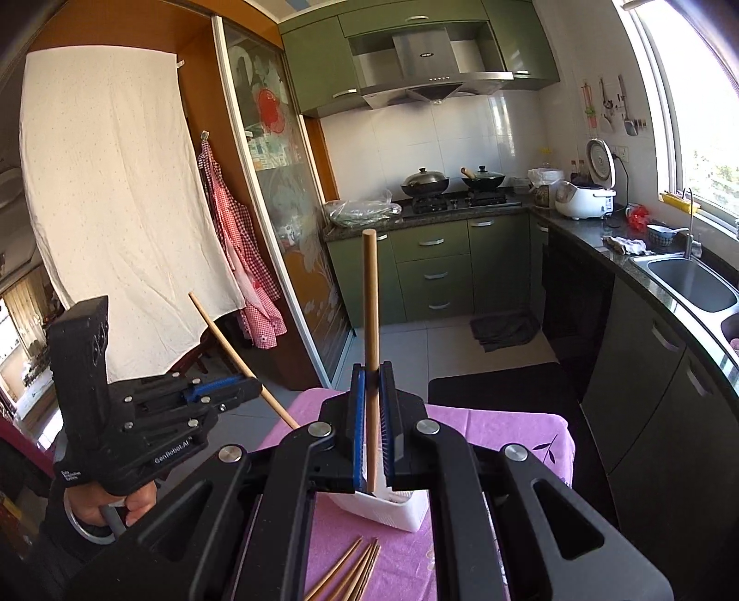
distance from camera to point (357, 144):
1898 millimeters
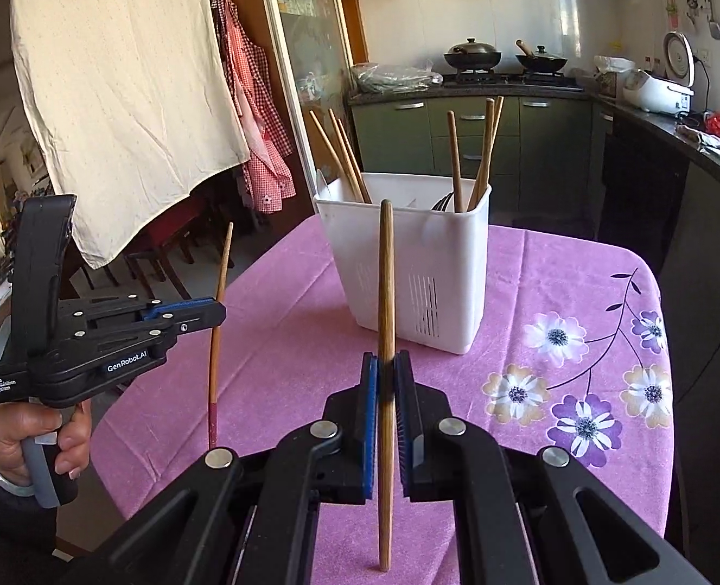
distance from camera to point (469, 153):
1579 millimeters
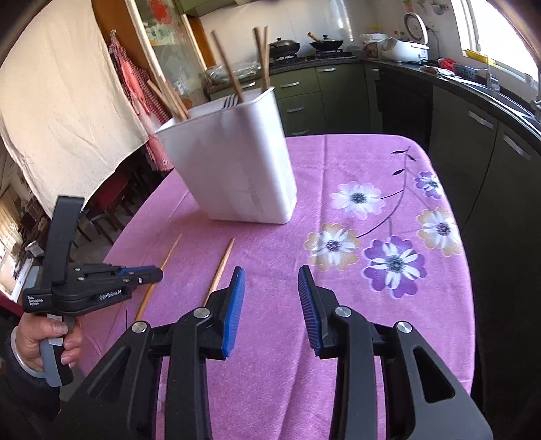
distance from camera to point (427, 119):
667 millimeters
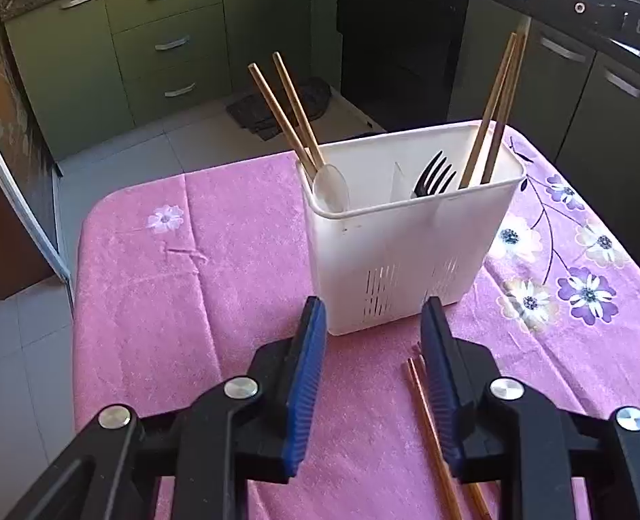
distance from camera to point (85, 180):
1573 millimeters
